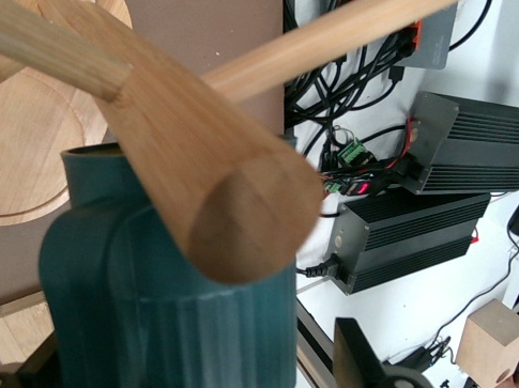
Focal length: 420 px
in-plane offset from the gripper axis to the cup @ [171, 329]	left 0.4 cm; up 3.7 cm
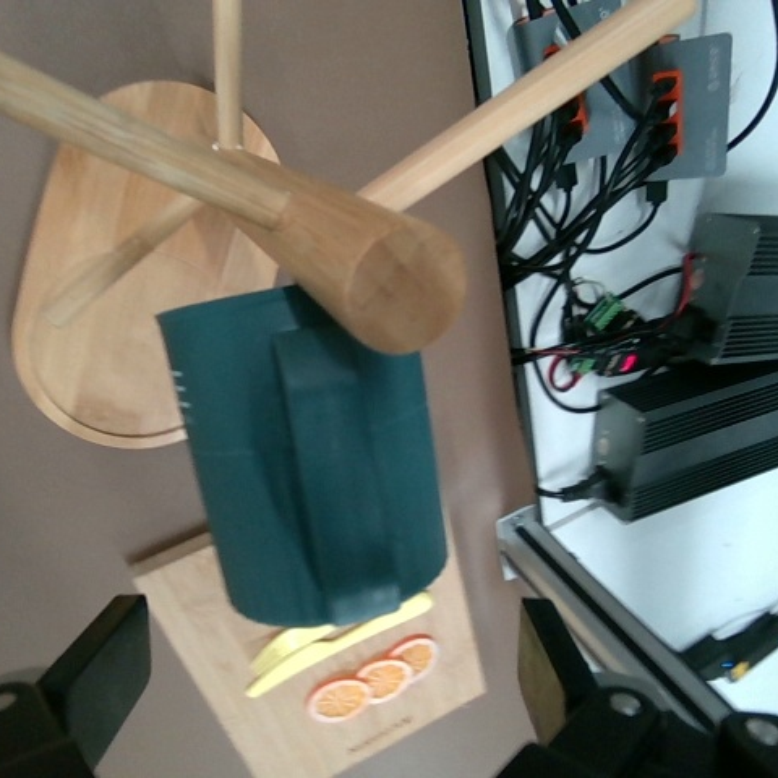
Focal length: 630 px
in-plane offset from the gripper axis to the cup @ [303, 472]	left 0.4 cm; up 4.9 cm
